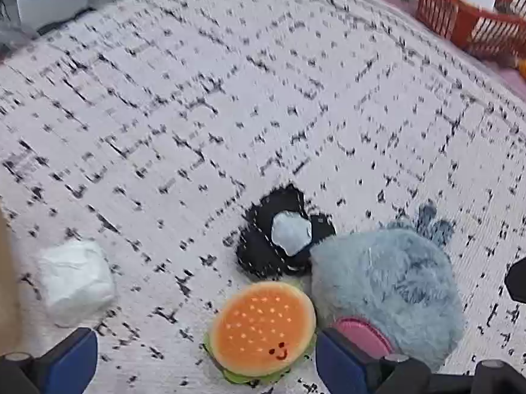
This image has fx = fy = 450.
**Question:** In a mirror-image copy of the picture, is the burger plush seen at (262, 333) farther left than the fluffy blue plush seen at (393, 288)?
**Answer:** No

**Question:** If a sheet were pulled sideways across the picture so it covered the fluffy blue plush seen at (393, 288) before the burger plush seen at (262, 333), which side would it come from, left or right?
**Answer:** Right

